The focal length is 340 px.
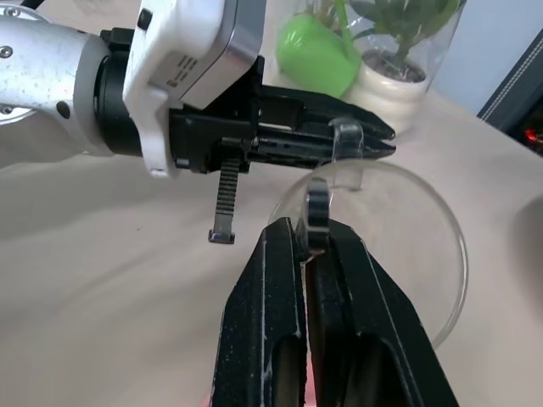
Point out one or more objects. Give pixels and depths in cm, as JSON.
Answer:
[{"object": "spoon", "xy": [316, 210], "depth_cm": 7.2}]

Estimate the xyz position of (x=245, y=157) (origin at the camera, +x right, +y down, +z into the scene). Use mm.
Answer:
(-12, -24, 173)

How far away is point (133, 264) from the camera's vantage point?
0.249 metres

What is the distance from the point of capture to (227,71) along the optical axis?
11.2 cm

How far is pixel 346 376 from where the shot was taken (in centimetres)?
6.2

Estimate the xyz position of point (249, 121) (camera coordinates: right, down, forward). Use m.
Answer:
(-0.009, -0.036, 0.149)

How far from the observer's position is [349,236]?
0.260ft

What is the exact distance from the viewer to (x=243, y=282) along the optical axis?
7.0cm

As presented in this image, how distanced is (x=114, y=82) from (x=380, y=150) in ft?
0.455

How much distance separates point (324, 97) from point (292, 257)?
130 mm

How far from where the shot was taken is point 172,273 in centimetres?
25.0

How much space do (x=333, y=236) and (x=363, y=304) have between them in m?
0.021

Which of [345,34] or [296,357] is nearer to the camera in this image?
[296,357]

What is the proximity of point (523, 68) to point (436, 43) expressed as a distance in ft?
1.406

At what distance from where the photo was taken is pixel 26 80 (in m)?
0.138

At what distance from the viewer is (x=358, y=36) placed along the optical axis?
0.337 metres

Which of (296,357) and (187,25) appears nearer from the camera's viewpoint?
(296,357)

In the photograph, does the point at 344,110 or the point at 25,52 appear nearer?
the point at 25,52
